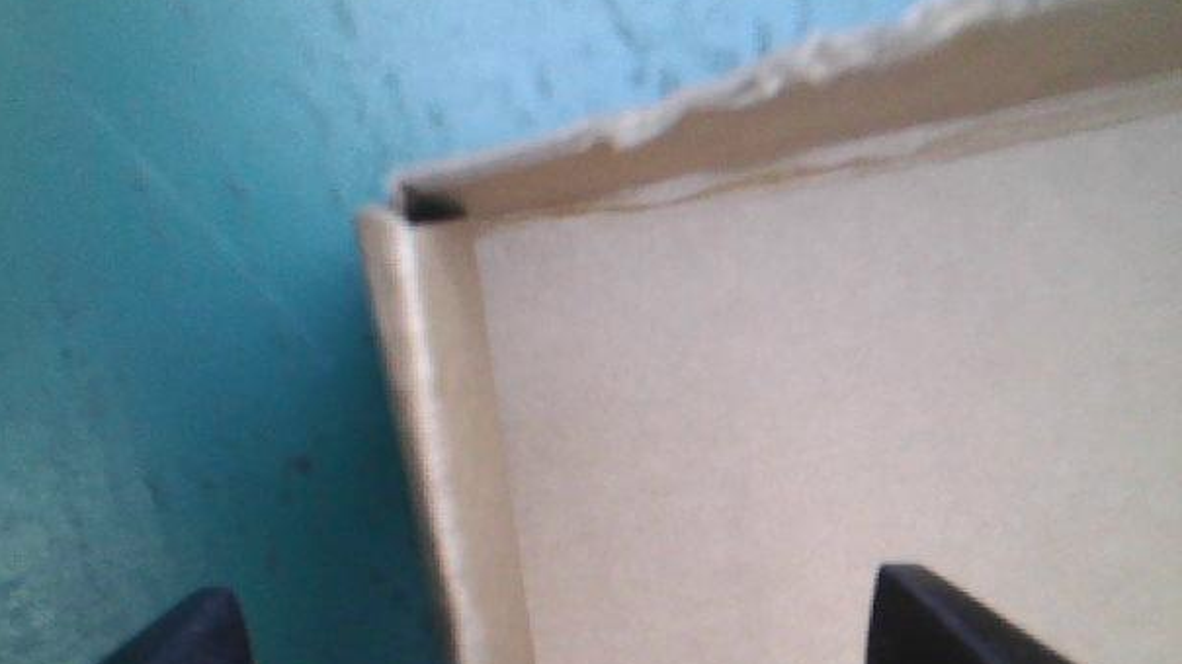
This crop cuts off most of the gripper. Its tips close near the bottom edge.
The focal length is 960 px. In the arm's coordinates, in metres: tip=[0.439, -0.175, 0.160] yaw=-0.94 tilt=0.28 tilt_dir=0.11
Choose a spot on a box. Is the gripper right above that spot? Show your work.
Box: at (766, 334)
Going straight down, the gripper lands at: (505, 512)
Gap right in the picture ≈ 0.054 m
Gap up in the picture ≈ 0.032 m
Picture right, in the arm's axes = (cos(yaw), sin(yaw)) = (cos(-0.94), sin(-0.94)) = (0.590, -0.808)
Picture up, in the arm's axes = (-sin(yaw), cos(yaw)) = (0.808, 0.590)
Move = gap right × picture right + gap up × picture up = 0.054 × (0.590, -0.808) + 0.032 × (0.808, 0.590) = (0.058, -0.025) m
Goal = tip + move = (0.439, -0.175) + (0.058, -0.025) = (0.497, -0.200) m
Distance to move = √(0.058² + (-0.025)²) = 0.063 m
Lined up (within 0.02 m)? 0.063 ≥ 0.02, so no
